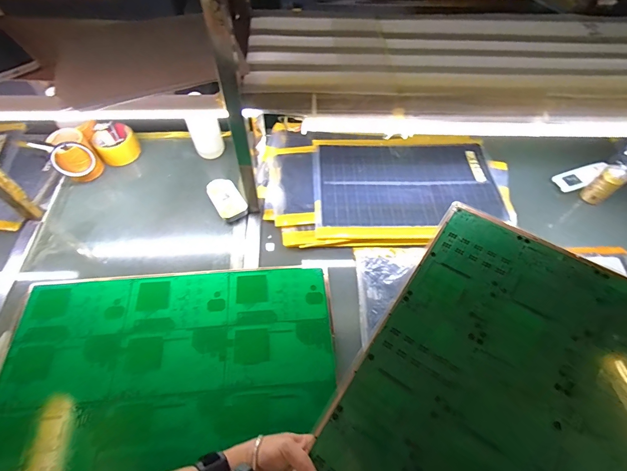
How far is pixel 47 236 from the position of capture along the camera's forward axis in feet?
2.348

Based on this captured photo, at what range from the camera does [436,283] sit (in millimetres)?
535

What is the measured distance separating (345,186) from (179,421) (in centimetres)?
60.3

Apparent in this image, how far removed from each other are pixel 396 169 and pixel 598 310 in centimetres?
51.3

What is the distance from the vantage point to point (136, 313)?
0.648 metres

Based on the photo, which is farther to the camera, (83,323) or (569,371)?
(83,323)

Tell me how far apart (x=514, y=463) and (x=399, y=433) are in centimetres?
13.8

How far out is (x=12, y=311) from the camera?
62.9cm

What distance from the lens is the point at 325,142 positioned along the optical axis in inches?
35.84

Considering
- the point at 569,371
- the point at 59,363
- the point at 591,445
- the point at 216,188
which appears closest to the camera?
the point at 591,445

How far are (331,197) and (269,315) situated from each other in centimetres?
32.2

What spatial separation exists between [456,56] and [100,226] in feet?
2.711

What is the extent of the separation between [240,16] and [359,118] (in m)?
0.343

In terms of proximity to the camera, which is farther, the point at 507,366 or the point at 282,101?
the point at 282,101

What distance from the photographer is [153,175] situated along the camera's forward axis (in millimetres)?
833

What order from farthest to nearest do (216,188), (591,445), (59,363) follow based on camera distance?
(216,188)
(59,363)
(591,445)

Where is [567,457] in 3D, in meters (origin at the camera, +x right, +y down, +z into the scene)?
(0.308, 0.269, 0.407)

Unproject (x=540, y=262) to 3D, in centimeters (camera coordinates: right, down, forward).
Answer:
(36.3, 4.3, 53.9)

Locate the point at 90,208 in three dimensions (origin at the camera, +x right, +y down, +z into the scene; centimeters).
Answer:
(-51.2, -6.1, 77.1)

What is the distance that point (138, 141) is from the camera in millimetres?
848

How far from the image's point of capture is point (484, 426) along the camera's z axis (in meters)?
0.434

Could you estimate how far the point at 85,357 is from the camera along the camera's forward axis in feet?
1.971

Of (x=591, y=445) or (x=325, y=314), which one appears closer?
(x=591, y=445)
